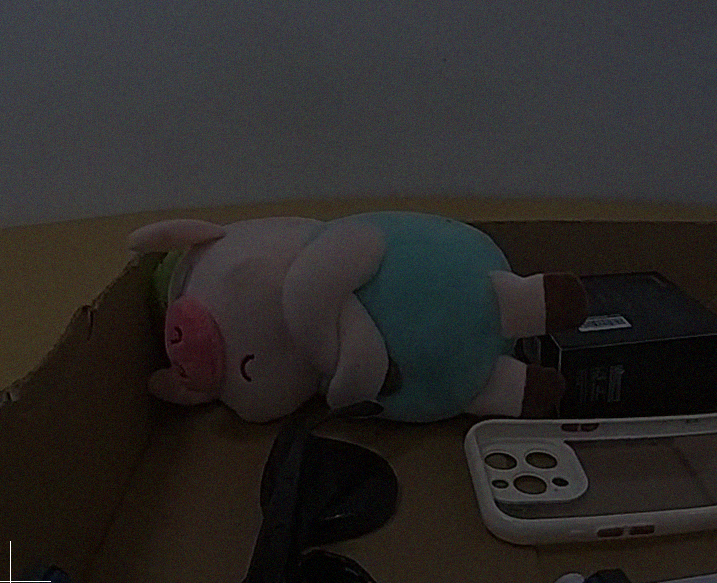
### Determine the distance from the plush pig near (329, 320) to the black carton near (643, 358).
154 millimeters

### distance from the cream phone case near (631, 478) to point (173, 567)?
196 millimeters

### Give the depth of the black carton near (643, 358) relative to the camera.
302 millimeters

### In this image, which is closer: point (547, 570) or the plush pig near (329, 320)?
Point (547, 570)

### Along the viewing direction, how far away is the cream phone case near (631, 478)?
268 millimeters

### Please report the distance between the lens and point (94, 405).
247 millimeters

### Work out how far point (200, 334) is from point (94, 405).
56 millimeters

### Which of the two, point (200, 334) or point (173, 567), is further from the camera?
Point (200, 334)

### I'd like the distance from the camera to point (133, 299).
303 millimeters

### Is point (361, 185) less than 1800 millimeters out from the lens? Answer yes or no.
Yes

